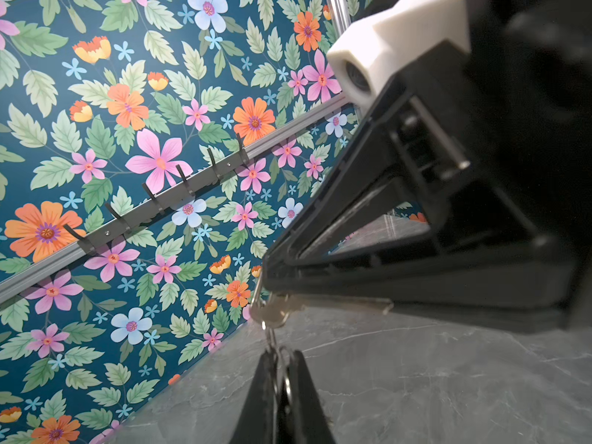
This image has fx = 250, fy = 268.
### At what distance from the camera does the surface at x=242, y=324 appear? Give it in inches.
About 28.4 in.

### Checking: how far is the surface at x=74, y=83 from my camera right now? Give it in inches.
About 17.9 in.

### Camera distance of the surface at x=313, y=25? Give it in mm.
About 694 mm.

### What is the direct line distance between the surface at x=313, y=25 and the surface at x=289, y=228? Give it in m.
About 0.791 m.

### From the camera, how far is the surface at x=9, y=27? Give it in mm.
About 399 mm.

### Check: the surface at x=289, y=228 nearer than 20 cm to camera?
Yes.

